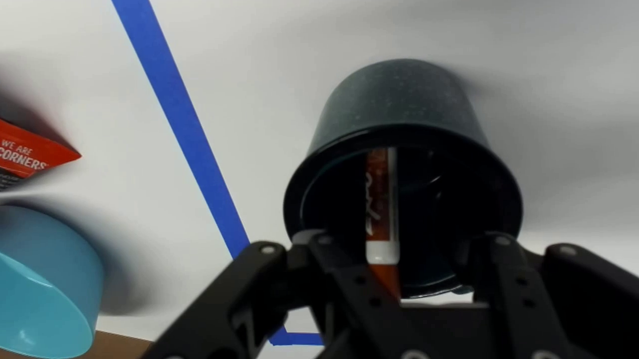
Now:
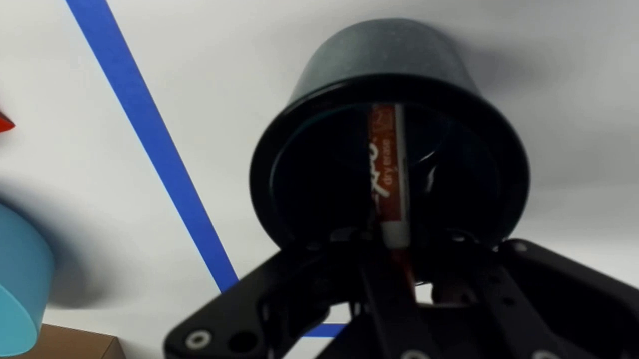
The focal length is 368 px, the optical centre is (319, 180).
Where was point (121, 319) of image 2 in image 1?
[159, 325]
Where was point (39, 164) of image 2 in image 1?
[99, 189]
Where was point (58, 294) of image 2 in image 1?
[107, 302]
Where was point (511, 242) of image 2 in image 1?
on the gripper
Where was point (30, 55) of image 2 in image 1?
[100, 99]
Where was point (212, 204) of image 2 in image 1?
[250, 225]
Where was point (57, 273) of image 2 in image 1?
[104, 282]
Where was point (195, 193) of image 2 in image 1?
[236, 216]
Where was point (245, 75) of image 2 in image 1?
[287, 117]
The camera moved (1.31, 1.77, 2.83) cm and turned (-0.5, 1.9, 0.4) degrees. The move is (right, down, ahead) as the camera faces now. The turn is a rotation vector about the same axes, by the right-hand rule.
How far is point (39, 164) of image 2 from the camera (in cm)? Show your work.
Match in image 1: (99, 189)
Lens distortion: small
Without the rotation = (99, 189) rotated by (0.5, -1.9, -0.4) degrees = (82, 188)
Parallax in x = 82 - 39 = 43 px
Pixels from centre = 82 - 319 = -237 px
Depth = (focal length * move right - pixels from centre * move ahead) / parallax = (368 * 1.31 - (-237) * 2.83) / 43 = (482.08 - (-670.71)) / 43 = 1152.79 / 43 = 26.8 cm
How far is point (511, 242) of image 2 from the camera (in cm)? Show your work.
Match in image 1: it moves with the camera, so can't triangulate
Depth by eye ≈ 12.1 cm
